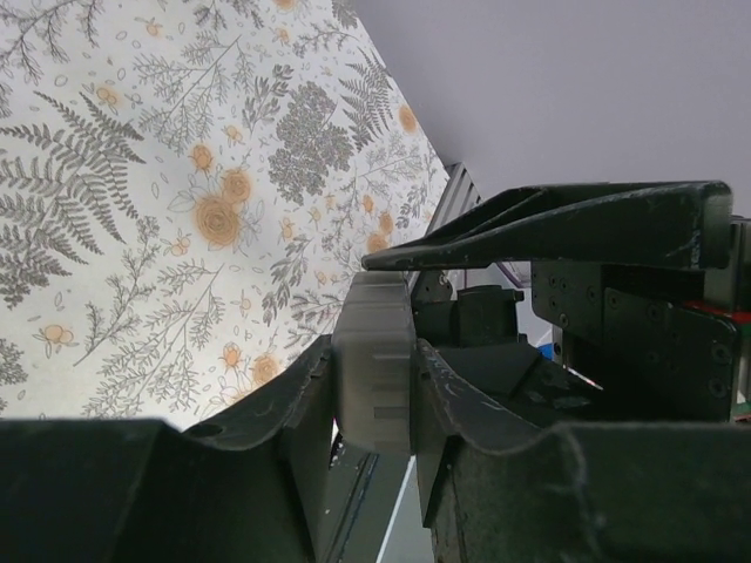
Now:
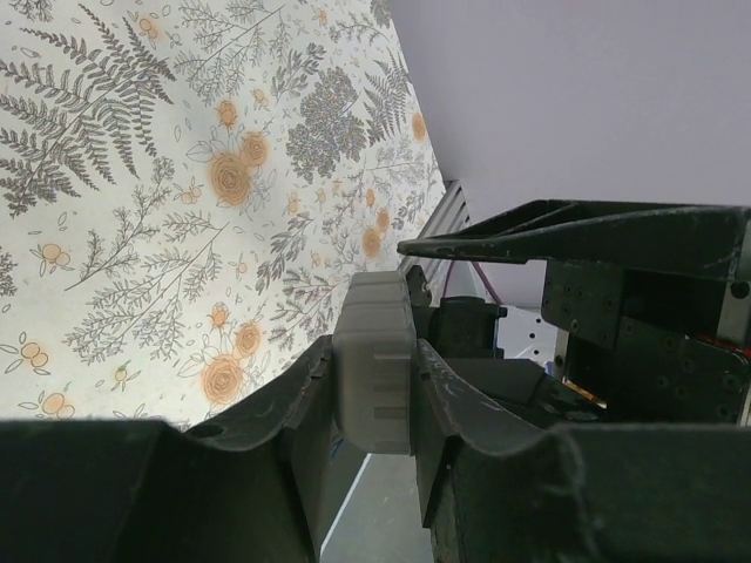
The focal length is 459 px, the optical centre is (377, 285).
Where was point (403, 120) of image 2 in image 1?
[389, 116]
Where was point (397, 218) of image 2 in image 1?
[400, 217]
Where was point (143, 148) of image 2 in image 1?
[124, 213]
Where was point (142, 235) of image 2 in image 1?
[139, 296]
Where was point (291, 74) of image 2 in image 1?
[261, 102]
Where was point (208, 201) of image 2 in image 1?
[198, 247]
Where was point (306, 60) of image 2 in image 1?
[274, 83]
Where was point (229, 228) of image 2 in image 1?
[225, 268]
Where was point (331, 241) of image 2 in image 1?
[334, 256]
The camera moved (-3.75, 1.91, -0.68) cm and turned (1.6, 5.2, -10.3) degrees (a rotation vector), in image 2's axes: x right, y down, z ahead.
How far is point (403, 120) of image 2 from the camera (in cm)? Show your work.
Same point in image 1: (389, 116)
Lens distortion: small
Corrected for the turn = (389, 116) rotated by (-1.6, -5.2, 10.3) degrees = (376, 132)
Parallax in x = 376 - 403 = -27 px
Pixels from centre = 376 - 377 = -1 px
Depth = (focal length * move right - pixels from centre * move ahead) / parallax = (459 * (-3.75) - (-1) * (-0.68)) / (-27) = (-1721.25 - 0.68) / (-27) = -1721.93 / (-27) = 63.8 cm
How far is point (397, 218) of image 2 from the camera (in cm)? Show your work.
Same point in image 1: (400, 217)
Lens distortion: small
Corrected for the turn = (400, 217) rotated by (-1.6, -5.2, 10.3) degrees = (369, 232)
Parallax in x = 369 - 397 = -28 px
Pixels from centre = 369 - 377 = -8 px
Depth = (focal length * move right - pixels from centre * move ahead) / parallax = (459 * (-3.75) - (-8) * (-0.68)) / (-28) = (-1721.25 - 5.44) / (-28) = -1726.69 / (-28) = 61.7 cm
